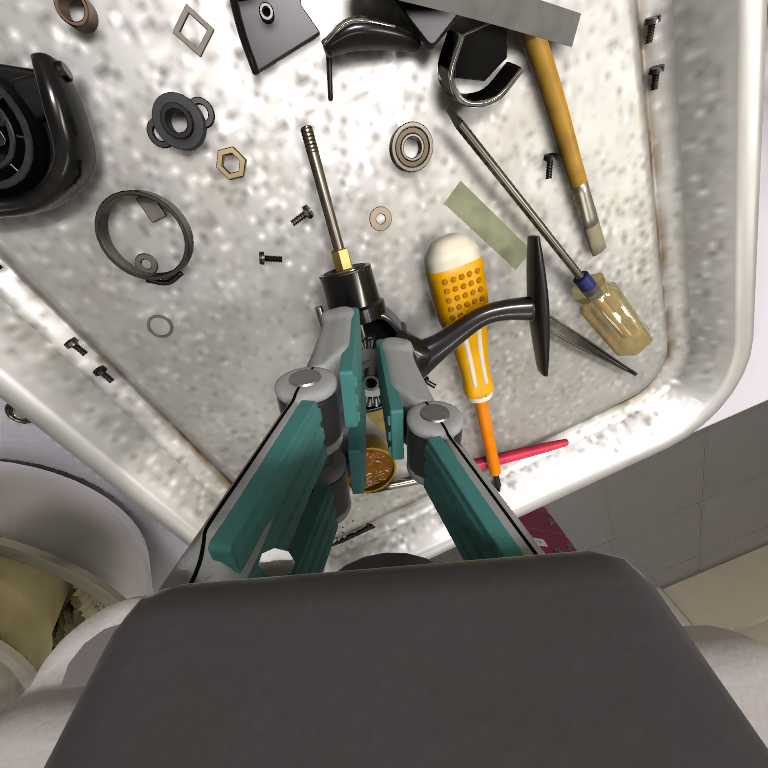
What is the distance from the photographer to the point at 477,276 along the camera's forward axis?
155mm

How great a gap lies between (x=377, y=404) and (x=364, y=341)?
0.092 ft

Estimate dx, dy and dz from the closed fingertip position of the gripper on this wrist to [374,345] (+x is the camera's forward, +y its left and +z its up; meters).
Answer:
(0.017, -0.001, 0.015)

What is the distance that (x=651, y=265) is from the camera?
185 mm

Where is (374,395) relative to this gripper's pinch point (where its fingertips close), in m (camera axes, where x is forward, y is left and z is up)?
(0.026, 0.000, -0.006)

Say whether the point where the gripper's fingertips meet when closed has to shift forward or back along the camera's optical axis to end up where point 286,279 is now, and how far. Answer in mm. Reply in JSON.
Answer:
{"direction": "forward", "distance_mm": 26}

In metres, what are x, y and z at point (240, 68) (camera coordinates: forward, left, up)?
(0.125, 0.048, 0.105)

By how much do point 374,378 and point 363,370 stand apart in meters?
0.010

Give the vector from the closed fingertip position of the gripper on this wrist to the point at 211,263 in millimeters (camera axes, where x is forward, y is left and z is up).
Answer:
(18, 65, 48)

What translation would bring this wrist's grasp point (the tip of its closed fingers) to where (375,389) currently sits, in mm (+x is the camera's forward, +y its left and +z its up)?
(13, -1, -3)

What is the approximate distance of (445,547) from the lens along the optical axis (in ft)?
0.745

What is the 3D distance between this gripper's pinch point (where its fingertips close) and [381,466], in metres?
0.083

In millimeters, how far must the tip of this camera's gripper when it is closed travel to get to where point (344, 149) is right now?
88

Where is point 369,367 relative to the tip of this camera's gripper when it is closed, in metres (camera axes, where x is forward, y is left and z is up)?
(0.018, 0.001, 0.006)

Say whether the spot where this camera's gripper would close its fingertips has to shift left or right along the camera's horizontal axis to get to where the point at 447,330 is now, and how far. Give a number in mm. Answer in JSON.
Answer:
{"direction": "right", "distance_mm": 31}

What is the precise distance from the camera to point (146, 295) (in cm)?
15.2

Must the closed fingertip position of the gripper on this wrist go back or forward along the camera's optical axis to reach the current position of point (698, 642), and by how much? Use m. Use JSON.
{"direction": "back", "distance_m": 0.095}

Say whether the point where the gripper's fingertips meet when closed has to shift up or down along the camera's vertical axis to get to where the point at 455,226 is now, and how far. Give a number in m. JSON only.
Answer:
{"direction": "up", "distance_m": 0.066}

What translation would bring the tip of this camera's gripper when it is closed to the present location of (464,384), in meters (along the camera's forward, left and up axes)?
(0.052, -0.044, -0.001)
